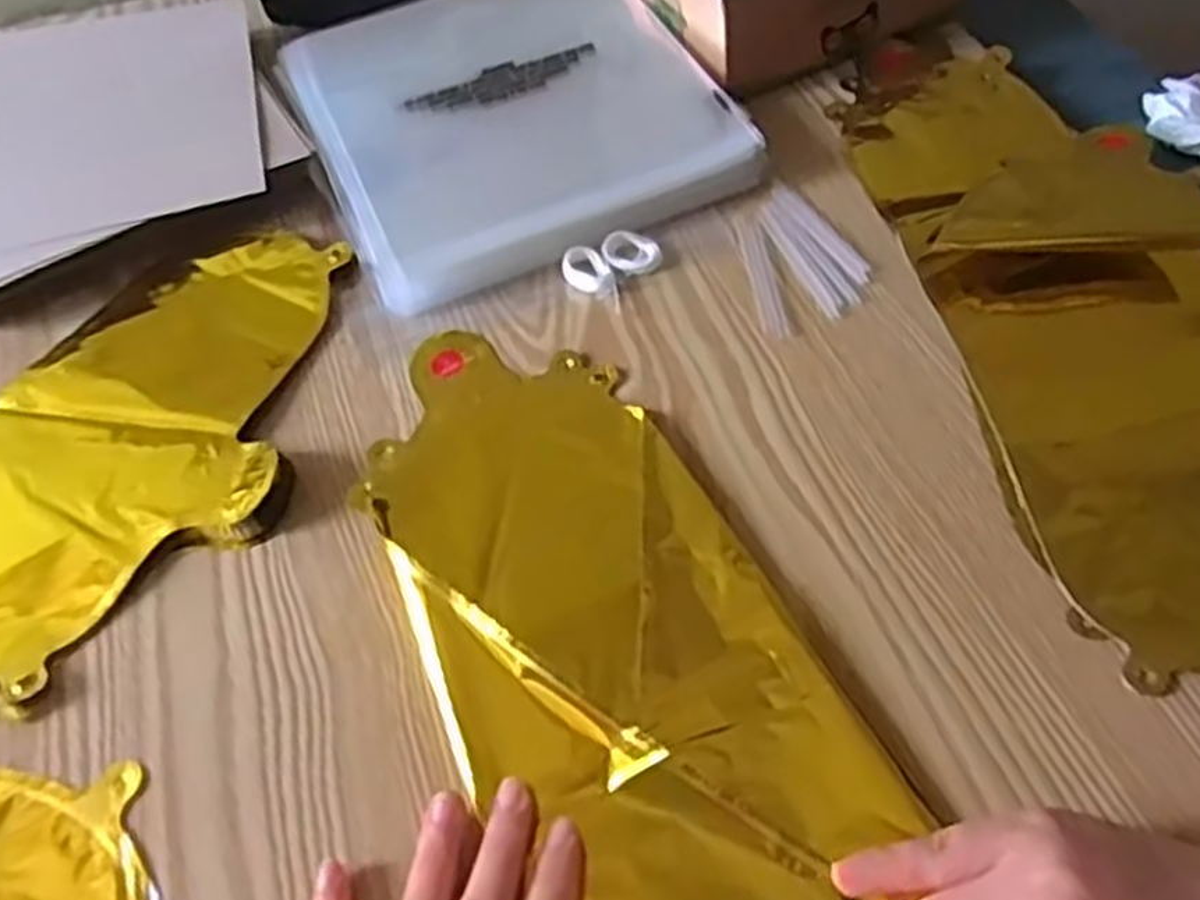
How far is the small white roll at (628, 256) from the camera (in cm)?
52.4
